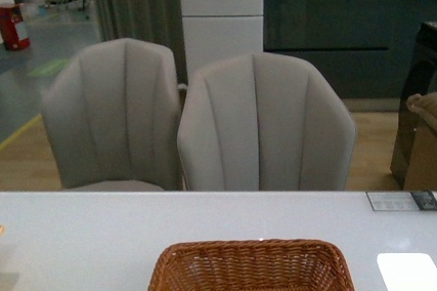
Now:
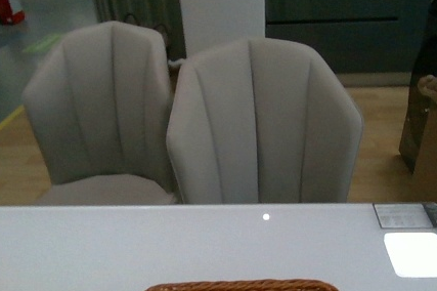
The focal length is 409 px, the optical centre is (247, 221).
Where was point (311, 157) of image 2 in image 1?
[309, 159]
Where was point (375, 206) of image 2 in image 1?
[368, 194]
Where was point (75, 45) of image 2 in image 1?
[92, 58]
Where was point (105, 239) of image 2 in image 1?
[124, 219]
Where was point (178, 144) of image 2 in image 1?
[188, 144]
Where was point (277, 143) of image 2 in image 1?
[278, 147]
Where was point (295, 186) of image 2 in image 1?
[294, 185]
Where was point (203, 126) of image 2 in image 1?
[210, 129]
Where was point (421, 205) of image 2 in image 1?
[409, 193]
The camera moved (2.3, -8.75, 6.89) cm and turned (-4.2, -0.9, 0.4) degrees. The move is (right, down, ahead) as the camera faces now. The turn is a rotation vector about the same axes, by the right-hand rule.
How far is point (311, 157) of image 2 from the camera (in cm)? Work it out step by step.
In image 1: (309, 159)
Lens distortion: small
Corrected for the turn = (309, 159) rotated by (4.2, 0.9, -0.4) degrees = (316, 127)
Parallax in y = 127 - 157 = -30 px
Pixels from centre = 127 - 221 = -94 px
Depth = (focal length × move down - pixels from centre × move ahead) / parallax = (409 × (-8.75) - (-94) × 6.89) / (-30) = (-3578.75 - (-647.66)) / (-30) = -2931.09 / (-30) = 97.7 cm
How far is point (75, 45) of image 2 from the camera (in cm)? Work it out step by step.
In image 1: (92, 58)
Lens distortion: small
Corrected for the turn = (92, 58) rotated by (4.2, 0.9, -0.4) degrees = (93, 24)
Parallax in y = 24 - 45 = -21 px
Pixels from centre = 24 - 221 = -197 px
Depth = (focal length × move down - pixels from centre × move ahead) / parallax = (409 × (-8.75) - (-197) × 6.89) / (-21) = (-3578.75 - (-1357.33)) / (-21) = -2221.42 / (-21) = 105.8 cm
